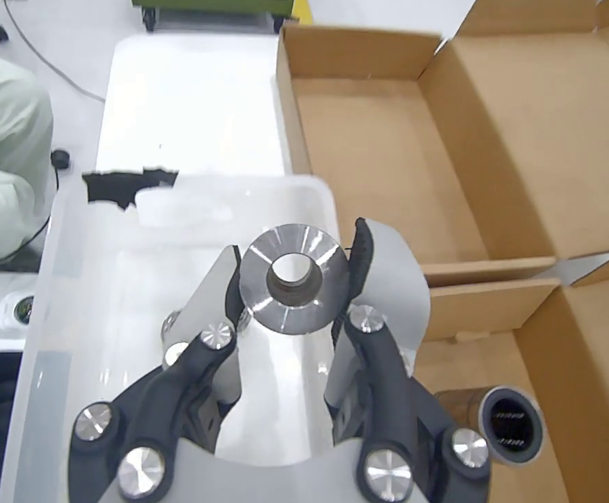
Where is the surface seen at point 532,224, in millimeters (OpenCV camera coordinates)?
(213, -25, 318)

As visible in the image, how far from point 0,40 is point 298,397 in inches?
67.25

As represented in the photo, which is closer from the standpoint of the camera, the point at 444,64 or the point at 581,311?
the point at 581,311

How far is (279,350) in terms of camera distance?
0.289 meters

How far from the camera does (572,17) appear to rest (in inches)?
15.86

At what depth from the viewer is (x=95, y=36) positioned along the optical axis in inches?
47.69

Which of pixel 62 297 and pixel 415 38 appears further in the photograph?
pixel 415 38

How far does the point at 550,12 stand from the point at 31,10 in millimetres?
1813

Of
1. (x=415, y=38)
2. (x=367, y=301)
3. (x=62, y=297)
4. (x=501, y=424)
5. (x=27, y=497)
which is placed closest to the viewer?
(x=367, y=301)

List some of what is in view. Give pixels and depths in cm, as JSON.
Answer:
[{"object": "shiny metal sleeve", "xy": [294, 317], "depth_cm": 11.3}]

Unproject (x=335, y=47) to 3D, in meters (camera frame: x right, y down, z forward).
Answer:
(0.036, -0.250, 0.401)

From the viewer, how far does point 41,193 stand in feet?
2.203

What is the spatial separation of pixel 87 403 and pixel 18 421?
96 millimetres

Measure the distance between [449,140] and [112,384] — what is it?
17.50 inches

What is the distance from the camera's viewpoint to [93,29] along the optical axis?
4.027ft

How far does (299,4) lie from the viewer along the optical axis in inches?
59.60

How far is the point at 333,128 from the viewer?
1.318ft

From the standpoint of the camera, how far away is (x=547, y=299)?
29.4 cm
